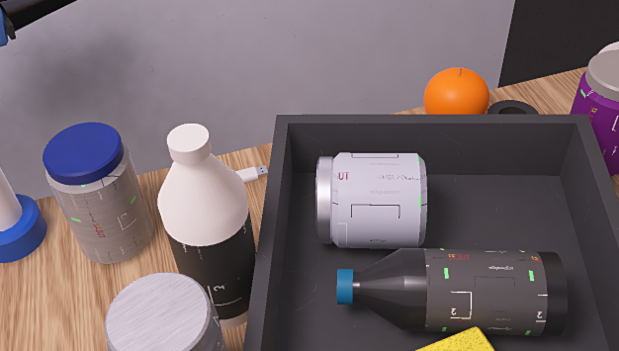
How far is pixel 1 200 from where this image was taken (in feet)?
1.980

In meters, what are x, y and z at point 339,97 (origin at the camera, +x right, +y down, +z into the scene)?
(0.053, -0.139, 1.169)

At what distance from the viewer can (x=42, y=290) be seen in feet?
2.019

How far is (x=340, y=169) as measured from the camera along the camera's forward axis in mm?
583

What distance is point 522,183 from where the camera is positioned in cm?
68.1

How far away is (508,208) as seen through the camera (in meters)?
0.659

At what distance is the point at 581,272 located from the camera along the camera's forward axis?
0.603m

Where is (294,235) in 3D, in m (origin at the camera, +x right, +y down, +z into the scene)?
(-0.015, 0.060, 0.646)

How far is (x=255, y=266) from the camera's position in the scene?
1.748ft

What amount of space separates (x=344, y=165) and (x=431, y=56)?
643 mm

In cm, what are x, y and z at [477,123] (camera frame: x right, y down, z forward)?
(16.1, -5.1, 64.1)

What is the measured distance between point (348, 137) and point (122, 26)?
46.0cm

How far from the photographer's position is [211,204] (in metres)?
0.475

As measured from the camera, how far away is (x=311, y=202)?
676 millimetres
